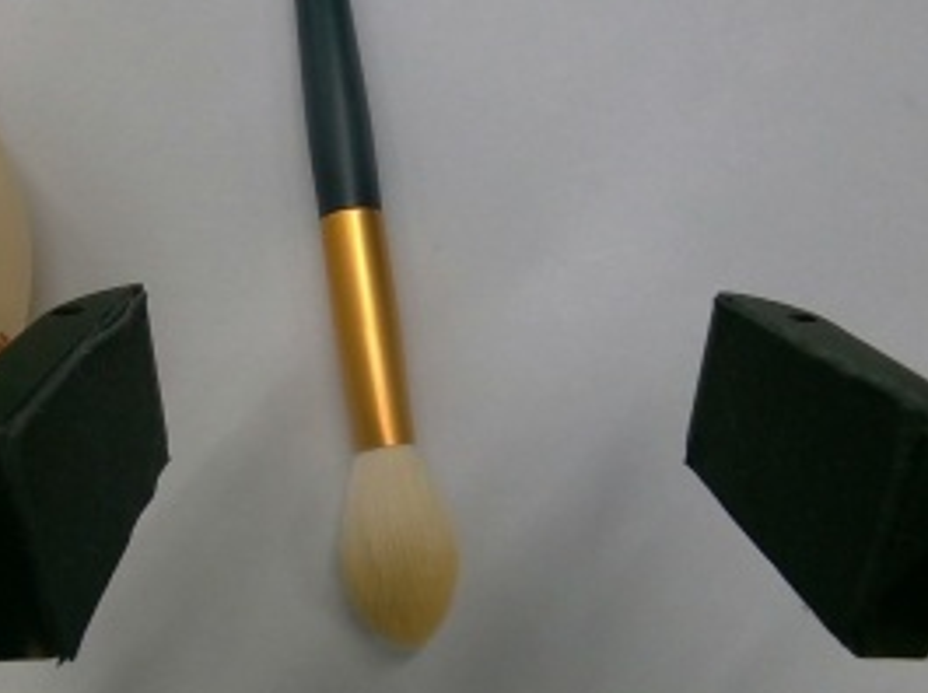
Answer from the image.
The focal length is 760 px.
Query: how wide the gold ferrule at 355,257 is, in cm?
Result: approx. 1.2 cm
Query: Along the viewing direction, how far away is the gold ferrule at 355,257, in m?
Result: approx. 0.148 m
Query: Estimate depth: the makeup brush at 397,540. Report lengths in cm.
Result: approx. 13.6 cm
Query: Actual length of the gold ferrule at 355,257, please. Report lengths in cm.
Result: approx. 4.6 cm
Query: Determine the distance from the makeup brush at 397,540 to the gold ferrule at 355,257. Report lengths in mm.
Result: approx. 55 mm
